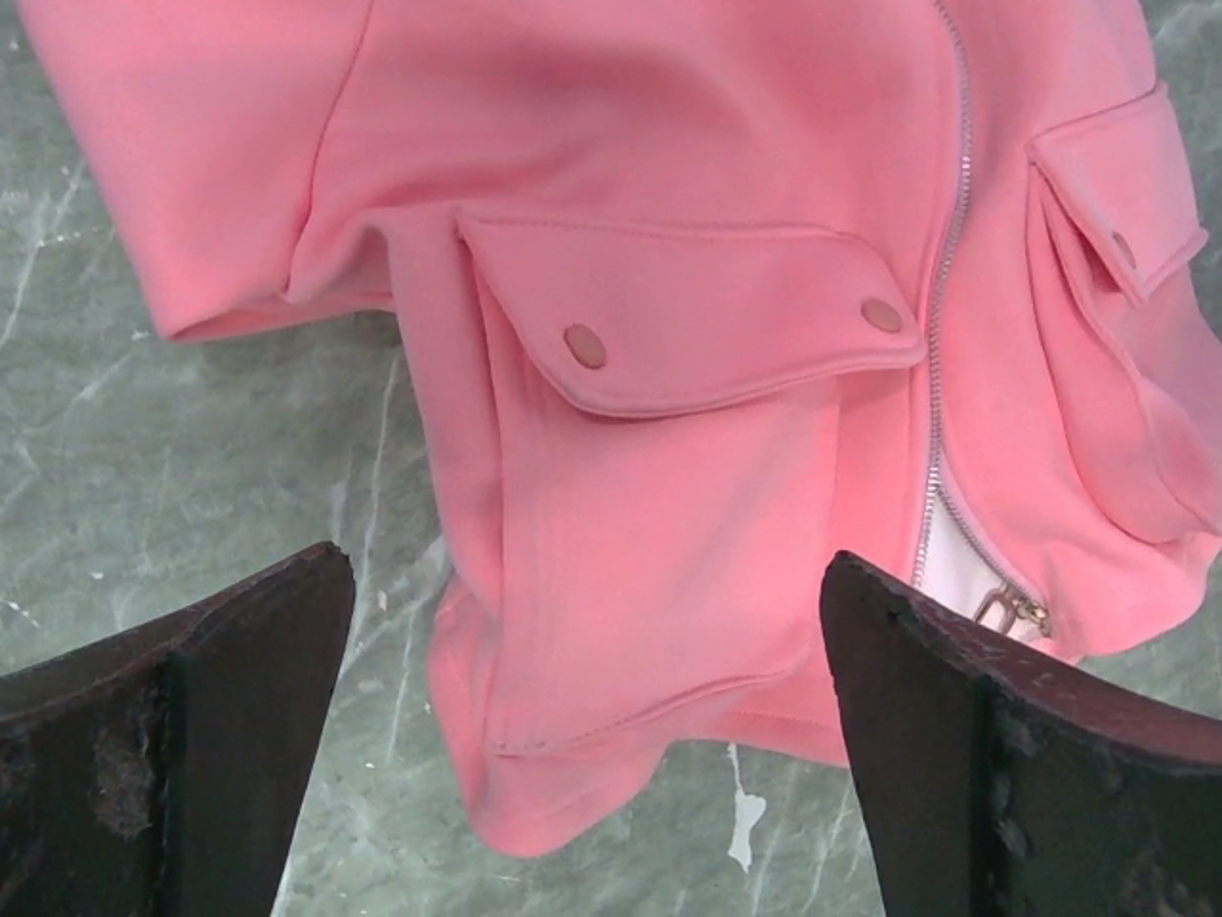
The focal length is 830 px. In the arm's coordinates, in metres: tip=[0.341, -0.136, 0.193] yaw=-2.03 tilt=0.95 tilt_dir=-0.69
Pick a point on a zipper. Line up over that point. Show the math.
Zipper: pixel (940, 325)
Going straight down, the gripper lands at: (490, 529)
Gap right in the image ≈ 0.175 m
Gap up in the image ≈ 0.077 m
Image right, in the arm's axes = (cos(yaw), sin(yaw)) = (cos(-2.03), sin(-2.03)) = (-0.443, -0.896)
Image up, in the arm's axes = (-sin(yaw), cos(yaw)) = (0.896, -0.443)
Move = gap right × image right + gap up × image up = 0.175 × (-0.443, -0.896) + 0.077 × (0.896, -0.443) = (-0.009, -0.191) m
Goal = tip + move = (0.341, -0.136) + (-0.009, -0.191) = (0.332, -0.327) m
Distance to move = √((-0.009)² + (-0.191)²) = 0.191 m
Already lined up (within 0.02 m)? 0.191 ≥ 0.02, so no
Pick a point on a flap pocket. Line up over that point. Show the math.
Flap pocket: pixel (697, 335)
Going straight down, the gripper lands at: (490, 529)
Gap right in the image ≈ 0.071 m
Gap up in the image ≈ 0.065 m
Image right, in the arm's axes = (cos(yaw), sin(yaw)) = (cos(-2.03), sin(-2.03)) = (-0.443, -0.896)
Image up, in the arm's axes = (-sin(yaw), cos(yaw)) = (0.896, -0.443)
Move = gap right × image right + gap up × image up = 0.071 × (-0.443, -0.896) + 0.065 × (0.896, -0.443) = (0.027, -0.092) m
Goal = tip + move = (0.341, -0.136) + (0.027, -0.092) = (0.368, -0.228) m
Distance to move = √(0.027² + (-0.092)²) = 0.096 m
Already lined up (within 0.02 m)? 0.096 ≥ 0.02, so no
